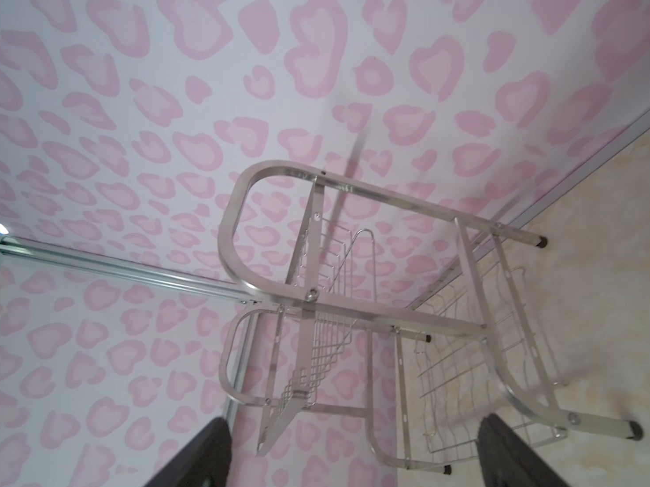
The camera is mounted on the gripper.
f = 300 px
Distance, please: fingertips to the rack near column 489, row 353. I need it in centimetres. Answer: About 22.8 cm
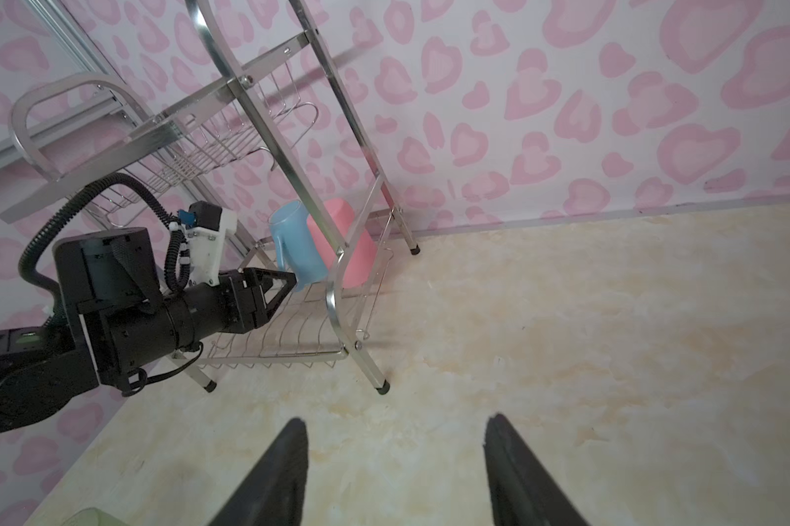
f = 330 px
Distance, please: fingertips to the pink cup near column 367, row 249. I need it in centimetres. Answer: About 38.5 cm
